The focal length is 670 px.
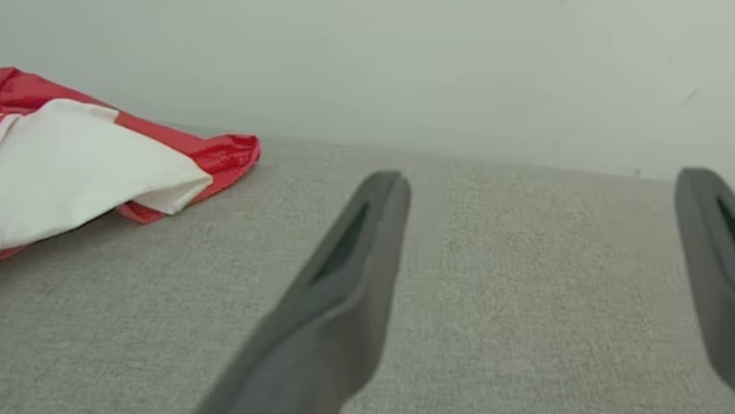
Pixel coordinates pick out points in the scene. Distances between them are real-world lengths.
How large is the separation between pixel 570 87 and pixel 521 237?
0.291m

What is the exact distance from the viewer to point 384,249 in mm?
95

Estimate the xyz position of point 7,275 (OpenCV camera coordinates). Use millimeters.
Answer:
(-137, 24, 304)

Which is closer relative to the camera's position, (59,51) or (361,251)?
(361,251)

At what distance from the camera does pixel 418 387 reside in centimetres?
26.1

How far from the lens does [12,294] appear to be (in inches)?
11.63

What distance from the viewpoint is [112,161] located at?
13.03 inches

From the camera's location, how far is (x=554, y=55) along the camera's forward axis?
0.573m

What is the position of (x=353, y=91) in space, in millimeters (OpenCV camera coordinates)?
(-13, -102, 610)

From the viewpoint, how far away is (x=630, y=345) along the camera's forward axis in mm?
283

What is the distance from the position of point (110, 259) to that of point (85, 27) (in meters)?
0.356

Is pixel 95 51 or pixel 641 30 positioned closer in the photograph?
pixel 641 30

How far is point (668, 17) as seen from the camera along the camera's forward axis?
1.777 ft

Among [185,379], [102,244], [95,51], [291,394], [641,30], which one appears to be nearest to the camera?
[291,394]

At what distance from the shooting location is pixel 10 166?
1.099 ft

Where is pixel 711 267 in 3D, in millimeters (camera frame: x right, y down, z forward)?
(43, 8, 81)

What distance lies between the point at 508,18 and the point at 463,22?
0.039 m

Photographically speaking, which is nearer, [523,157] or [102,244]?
[102,244]

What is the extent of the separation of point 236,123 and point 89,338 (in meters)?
0.378

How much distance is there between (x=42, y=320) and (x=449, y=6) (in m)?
0.388

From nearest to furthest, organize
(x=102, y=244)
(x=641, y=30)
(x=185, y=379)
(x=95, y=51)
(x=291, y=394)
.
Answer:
1. (x=291, y=394)
2. (x=185, y=379)
3. (x=102, y=244)
4. (x=641, y=30)
5. (x=95, y=51)

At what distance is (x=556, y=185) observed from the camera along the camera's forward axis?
0.407 meters

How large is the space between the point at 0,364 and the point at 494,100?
0.434m
